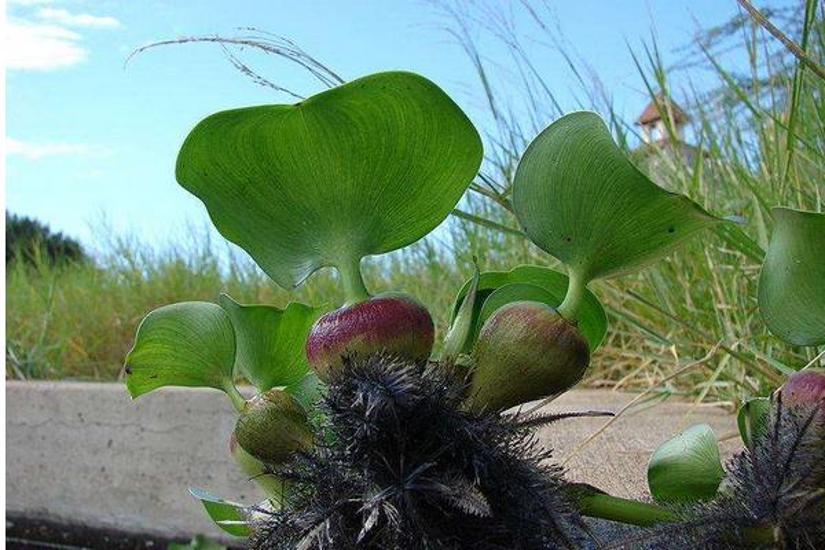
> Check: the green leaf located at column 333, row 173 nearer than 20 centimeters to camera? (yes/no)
no
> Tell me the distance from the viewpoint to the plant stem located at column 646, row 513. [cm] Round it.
roughly 40 centimeters
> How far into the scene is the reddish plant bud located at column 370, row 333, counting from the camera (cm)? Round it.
roughly 39 centimeters
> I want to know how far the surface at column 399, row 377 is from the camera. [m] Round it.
roughly 0.38 meters
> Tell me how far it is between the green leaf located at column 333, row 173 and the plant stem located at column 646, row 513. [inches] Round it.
roughly 6 inches
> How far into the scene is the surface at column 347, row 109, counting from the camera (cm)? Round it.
roughly 39 centimeters
